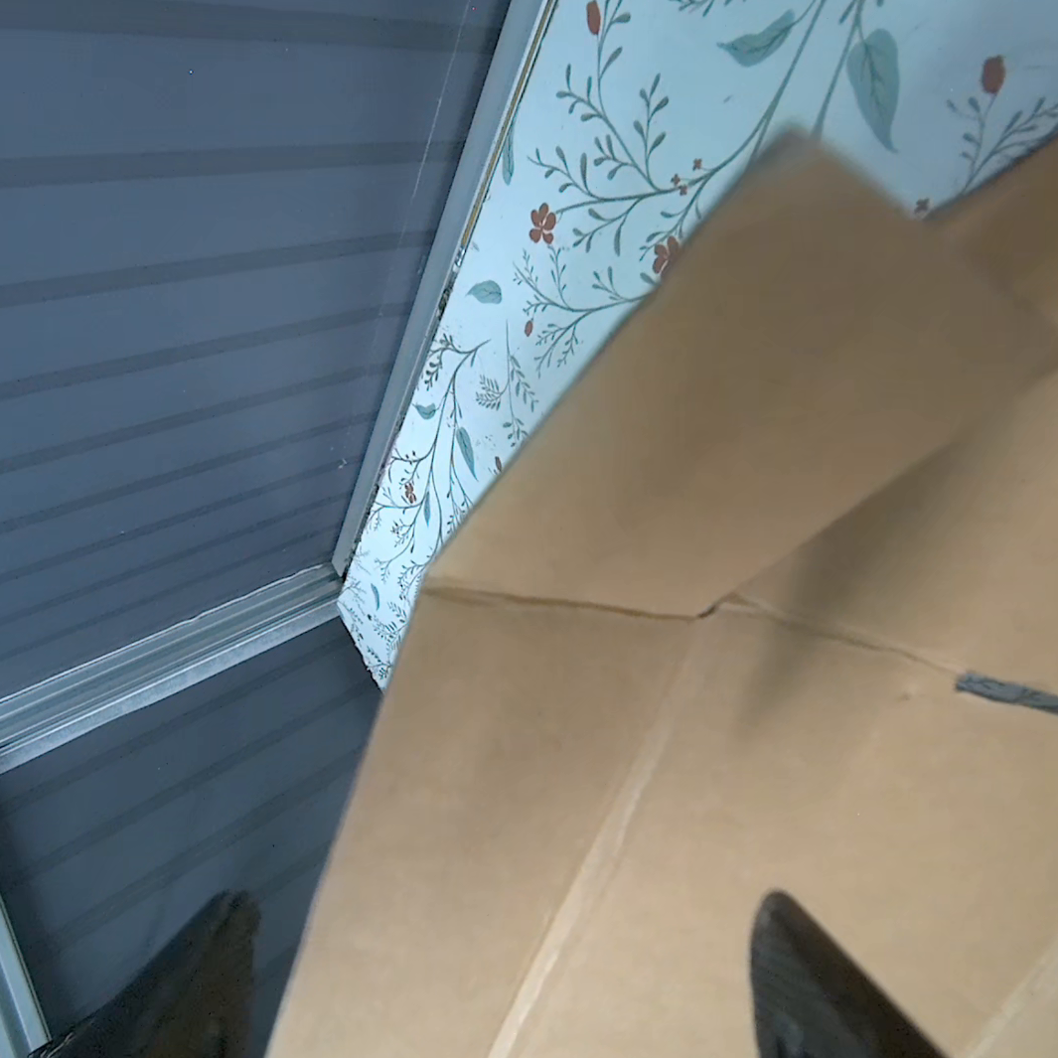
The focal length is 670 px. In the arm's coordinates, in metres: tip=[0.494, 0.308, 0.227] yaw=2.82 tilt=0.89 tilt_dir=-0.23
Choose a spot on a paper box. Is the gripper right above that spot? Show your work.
Paper box: at (872, 790)
Spot straight below the gripper: (1035, 500)
Error right in the image ≈ 0.016 m, ignoring height (the point only appears left of the landing spot because of the viewpoint)
Error up in the image ≈ -0.016 m
Image right, in the arm's axes = (cos(yaw), sin(yaw)) = (cos(2.82), sin(2.82)) = (-0.949, 0.316)
Image up, in the arm's axes = (-sin(yaw), cos(yaw)) = (-0.316, -0.949)
Move = error right · image right + error up · image up = 0.016 · (-0.949, 0.316) + (-0.016) · (-0.316, -0.949) = (-0.010, 0.020) m
New position = tip + move = (0.494, 0.308) + (-0.010, 0.020) = (0.484, 0.328) m
Length of the move = √((-0.010)² + 0.020²) = 0.022 m
Lined up (within 0.02 m)? 0.022 ≥ 0.02, so no
